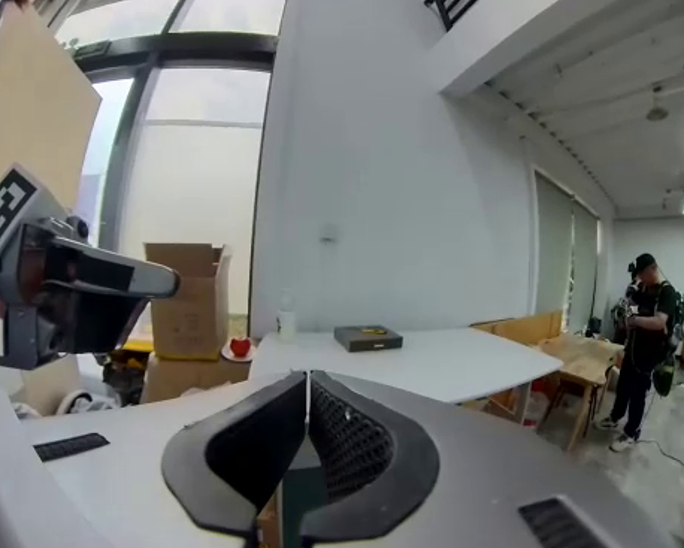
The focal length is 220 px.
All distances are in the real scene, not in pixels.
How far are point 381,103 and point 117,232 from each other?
1878mm

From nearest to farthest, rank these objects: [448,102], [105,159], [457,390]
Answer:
[457,390] < [105,159] < [448,102]

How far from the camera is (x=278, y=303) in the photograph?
1.067m

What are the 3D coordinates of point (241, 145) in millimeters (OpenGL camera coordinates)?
(-646, 857, -1262)

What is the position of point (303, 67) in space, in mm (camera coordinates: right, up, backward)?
(-181, 1217, -1027)

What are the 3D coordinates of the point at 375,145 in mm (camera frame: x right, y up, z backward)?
(213, 742, -1211)

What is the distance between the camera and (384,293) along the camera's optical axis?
4.205ft

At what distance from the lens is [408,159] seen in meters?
1.293

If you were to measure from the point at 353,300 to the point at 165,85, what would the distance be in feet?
6.681

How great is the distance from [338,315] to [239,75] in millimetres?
1839

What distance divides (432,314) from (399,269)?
38.7 cm

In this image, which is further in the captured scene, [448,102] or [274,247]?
[448,102]

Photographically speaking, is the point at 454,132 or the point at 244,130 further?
the point at 454,132

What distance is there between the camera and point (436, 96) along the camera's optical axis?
53.84 inches

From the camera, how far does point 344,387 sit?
0.326ft

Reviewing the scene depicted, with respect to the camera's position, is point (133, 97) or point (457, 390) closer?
point (457, 390)

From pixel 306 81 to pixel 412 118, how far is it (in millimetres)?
716

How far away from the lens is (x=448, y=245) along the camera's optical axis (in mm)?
1435

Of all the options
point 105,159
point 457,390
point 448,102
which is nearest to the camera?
point 457,390

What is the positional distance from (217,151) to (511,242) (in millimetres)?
2351

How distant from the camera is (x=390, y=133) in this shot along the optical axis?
1.241 m

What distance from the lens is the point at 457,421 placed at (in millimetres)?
70

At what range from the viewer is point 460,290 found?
1.497m
